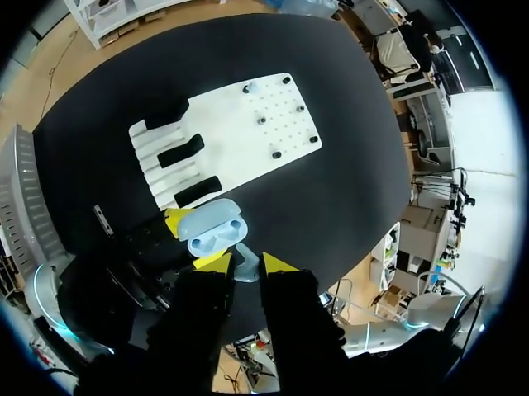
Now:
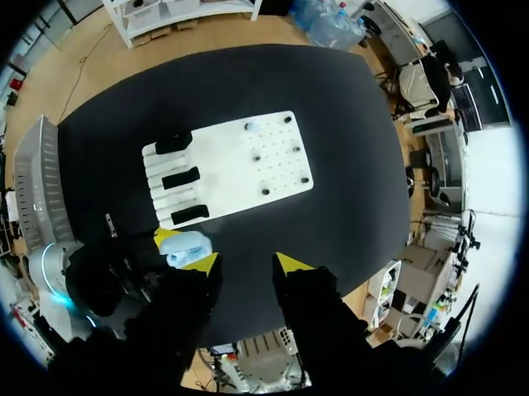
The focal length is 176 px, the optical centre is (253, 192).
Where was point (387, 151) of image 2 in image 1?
[381, 109]
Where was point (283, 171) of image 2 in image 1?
[291, 131]
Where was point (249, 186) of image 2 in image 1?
[258, 151]
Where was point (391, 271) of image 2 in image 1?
[391, 233]
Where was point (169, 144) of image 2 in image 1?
[160, 118]
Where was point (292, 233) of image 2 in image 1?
[308, 198]
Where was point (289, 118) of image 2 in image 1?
[288, 78]
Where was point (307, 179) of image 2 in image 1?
[316, 138]
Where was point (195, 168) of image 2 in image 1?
[197, 136]
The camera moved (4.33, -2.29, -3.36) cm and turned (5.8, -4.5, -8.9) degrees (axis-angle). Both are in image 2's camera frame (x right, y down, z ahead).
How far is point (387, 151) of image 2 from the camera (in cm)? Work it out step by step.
Same point in image 1: (381, 109)
Lens distortion: too large to triangulate
Estimated depth ≈ 38.5 cm
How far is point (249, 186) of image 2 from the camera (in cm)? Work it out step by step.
Same point in image 1: (258, 151)
Lens distortion: small
Without the rotation = (258, 151) rotated by (-5.8, 4.5, 8.9) degrees = (276, 171)
Disparity in x = 276 - 249 = 27 px
Pixels from centre = 276 - 253 = 23 px
Depth = (focal length · move right - pixels from centre · move ahead) / disparity = (176 · 4.33 - 23 · (-3.36)) / 27 = (762.08 - (-77.28)) / 27 = 839.36 / 27 = 31.1 cm
